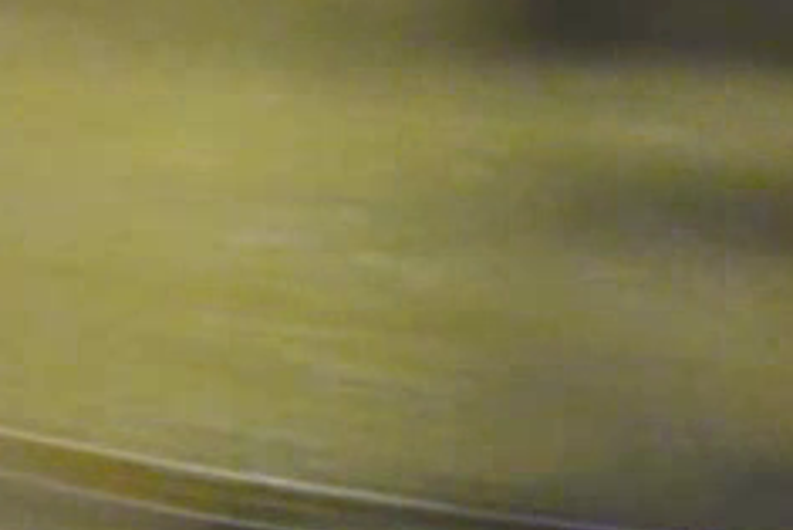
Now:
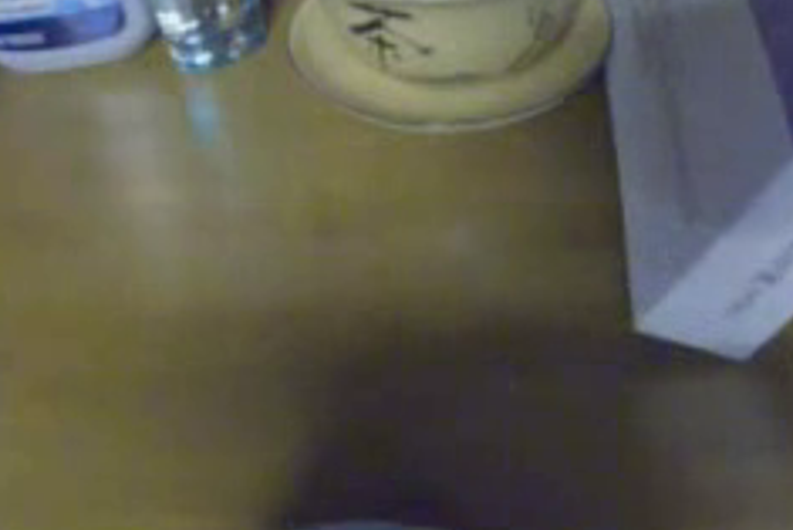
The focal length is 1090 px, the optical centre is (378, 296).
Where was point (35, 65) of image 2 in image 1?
out of view
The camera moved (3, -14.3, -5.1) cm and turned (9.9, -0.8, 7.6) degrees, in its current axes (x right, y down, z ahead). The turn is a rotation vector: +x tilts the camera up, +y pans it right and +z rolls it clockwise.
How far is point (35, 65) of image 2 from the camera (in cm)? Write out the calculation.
In image 1: out of view, so can't triangulate
Depth ≈ 31.7 cm
